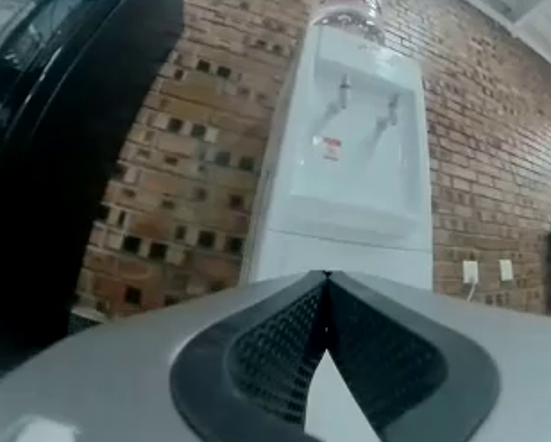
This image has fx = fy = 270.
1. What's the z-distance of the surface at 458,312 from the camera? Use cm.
Roughly 7.4 cm
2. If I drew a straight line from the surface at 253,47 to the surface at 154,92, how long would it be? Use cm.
Roughly 38.6 cm
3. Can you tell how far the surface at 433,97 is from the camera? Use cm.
Roughly 102.0 cm
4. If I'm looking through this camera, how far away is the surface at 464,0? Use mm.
Roughly 1314 mm
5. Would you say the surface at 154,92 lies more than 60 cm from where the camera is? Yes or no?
Yes
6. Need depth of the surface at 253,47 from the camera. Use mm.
Roughly 844 mm
